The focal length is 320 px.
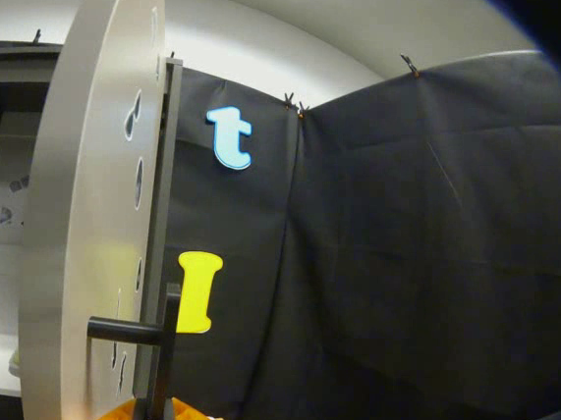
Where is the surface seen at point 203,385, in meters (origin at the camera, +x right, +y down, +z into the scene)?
(-0.217, 0.676, 0.903)

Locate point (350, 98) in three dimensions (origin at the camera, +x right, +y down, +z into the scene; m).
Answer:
(0.290, -0.457, 1.092)

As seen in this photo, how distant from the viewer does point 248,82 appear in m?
1.214

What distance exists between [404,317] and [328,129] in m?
0.763

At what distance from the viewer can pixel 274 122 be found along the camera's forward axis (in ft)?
3.977

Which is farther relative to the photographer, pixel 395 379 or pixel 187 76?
pixel 187 76

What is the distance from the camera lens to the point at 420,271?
2.527ft

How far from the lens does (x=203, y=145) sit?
0.979m

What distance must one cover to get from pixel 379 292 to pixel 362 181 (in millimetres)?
383

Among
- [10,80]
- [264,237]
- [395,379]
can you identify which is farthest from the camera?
[264,237]

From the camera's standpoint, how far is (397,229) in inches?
33.94

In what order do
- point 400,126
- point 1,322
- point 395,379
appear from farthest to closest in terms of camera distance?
point 400,126
point 395,379
point 1,322

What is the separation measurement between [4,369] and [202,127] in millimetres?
935

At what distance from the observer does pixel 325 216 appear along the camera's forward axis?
1.079m

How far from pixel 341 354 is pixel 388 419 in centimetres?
28.2

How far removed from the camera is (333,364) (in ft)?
2.863

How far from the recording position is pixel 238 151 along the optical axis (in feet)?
3.457

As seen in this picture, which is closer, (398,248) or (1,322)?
(1,322)

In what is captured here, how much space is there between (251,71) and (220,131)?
457 millimetres

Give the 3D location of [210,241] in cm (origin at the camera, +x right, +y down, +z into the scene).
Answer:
(-21.5, 11.2, 95.5)

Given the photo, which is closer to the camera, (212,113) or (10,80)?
(10,80)

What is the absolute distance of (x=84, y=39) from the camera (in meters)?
0.095

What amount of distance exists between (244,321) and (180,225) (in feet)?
1.451
